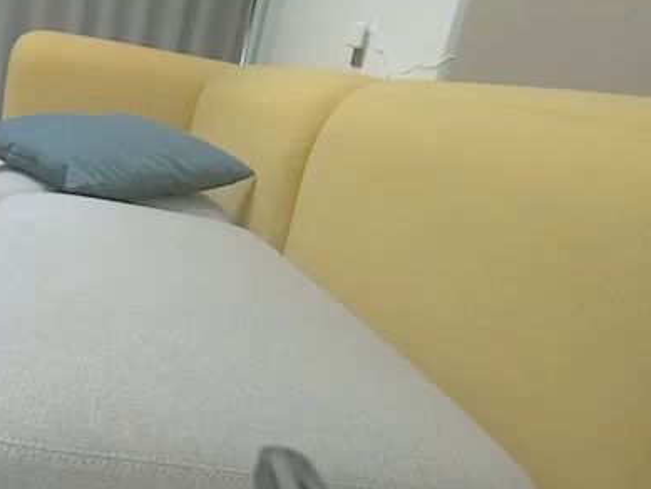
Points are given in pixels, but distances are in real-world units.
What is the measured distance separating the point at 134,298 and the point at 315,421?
29.2 cm

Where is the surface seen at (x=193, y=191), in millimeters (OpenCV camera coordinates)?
(-297, -123, 1913)

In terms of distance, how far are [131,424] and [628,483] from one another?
1.378 feet

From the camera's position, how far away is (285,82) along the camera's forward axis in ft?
6.624

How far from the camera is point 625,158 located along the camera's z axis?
0.890 metres

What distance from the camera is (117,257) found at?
109.3 cm

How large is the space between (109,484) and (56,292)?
1.115ft

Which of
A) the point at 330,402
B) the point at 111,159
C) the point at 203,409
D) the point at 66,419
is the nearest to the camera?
the point at 66,419

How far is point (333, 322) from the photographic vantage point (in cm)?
108.0

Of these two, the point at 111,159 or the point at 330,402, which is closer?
the point at 330,402

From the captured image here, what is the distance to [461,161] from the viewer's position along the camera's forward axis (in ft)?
3.779

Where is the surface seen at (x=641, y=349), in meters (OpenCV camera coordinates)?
(0.257, 0.092, 0.770)

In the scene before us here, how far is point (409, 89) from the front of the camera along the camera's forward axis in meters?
1.505

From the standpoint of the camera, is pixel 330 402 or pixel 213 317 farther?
pixel 213 317

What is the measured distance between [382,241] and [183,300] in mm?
434

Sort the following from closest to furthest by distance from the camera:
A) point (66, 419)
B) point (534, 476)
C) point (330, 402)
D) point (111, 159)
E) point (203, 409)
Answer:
1. point (66, 419)
2. point (203, 409)
3. point (330, 402)
4. point (534, 476)
5. point (111, 159)

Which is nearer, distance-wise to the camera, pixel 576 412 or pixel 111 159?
pixel 576 412

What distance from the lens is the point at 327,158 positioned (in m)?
1.609

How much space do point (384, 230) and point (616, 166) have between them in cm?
45.0

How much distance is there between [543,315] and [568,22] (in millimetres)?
841

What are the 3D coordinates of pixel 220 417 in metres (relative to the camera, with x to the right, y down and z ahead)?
(-0.083, 0.141, 0.672)

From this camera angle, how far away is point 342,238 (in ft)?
4.763

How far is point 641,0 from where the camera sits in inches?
56.60
